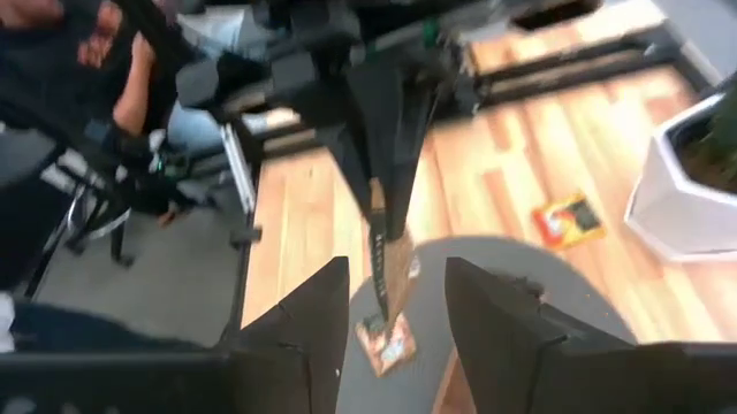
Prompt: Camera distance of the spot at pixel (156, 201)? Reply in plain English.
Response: It's about 1.554 metres away.

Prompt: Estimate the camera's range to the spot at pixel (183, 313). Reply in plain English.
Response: 1.575 metres.

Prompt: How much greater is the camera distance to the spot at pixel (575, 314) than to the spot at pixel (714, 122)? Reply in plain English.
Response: Approximately 0.094 metres.

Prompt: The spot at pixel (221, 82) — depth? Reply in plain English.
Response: 0.168 metres, roughly.

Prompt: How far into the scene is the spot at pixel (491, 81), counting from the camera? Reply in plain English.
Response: It's roughly 0.662 metres from the lens.

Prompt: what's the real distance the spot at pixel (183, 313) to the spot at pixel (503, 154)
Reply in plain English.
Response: They're about 1.495 metres apart.

